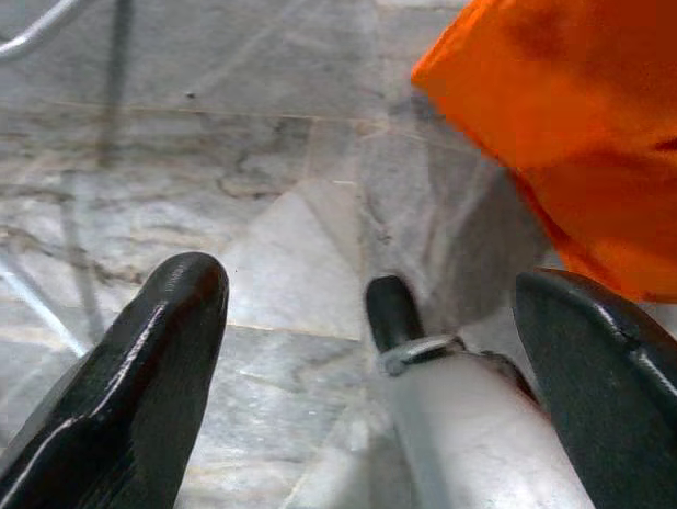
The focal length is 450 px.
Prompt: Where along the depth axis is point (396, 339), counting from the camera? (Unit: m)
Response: about 0.582 metres

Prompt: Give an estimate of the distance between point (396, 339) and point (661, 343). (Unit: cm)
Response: about 52.8 centimetres

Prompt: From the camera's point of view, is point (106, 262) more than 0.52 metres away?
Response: yep

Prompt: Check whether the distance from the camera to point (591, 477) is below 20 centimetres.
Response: yep

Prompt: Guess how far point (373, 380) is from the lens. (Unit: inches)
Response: about 24.9 inches

